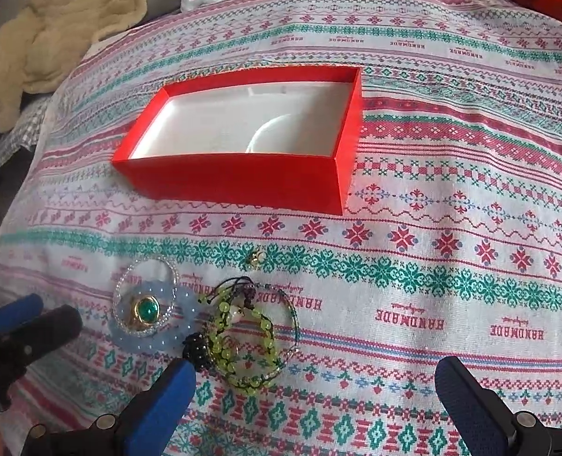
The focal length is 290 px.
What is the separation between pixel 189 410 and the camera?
0.469ft

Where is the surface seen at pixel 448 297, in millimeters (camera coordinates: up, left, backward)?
(-37, -94, -139)

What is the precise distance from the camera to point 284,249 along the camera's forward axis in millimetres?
179

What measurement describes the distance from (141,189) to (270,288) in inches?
5.83

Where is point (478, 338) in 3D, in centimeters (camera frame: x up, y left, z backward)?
(-5.8, -10.9, -12.4)

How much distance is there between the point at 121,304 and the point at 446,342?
0.753 feet

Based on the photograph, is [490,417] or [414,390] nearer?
[490,417]

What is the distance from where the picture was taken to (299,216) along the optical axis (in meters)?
0.193

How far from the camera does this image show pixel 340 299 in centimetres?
15.6

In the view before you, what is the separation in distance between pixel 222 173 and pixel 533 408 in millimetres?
240

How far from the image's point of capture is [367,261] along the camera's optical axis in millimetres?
164

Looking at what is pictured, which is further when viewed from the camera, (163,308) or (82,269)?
(82,269)

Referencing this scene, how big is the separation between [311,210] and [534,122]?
0.242 m

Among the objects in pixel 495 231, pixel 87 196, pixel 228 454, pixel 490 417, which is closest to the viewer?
pixel 490 417

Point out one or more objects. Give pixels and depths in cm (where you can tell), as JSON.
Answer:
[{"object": "small gold earring", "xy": [257, 256], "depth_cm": 18.2}, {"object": "green stone", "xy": [146, 311], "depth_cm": 18.5}, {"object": "patterned bedspread", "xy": [502, 253], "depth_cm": 14.3}, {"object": "beige blanket", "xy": [63, 28]}]

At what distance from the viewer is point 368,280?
15.7 centimetres

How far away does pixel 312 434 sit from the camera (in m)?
0.117

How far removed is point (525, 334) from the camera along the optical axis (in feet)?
0.375
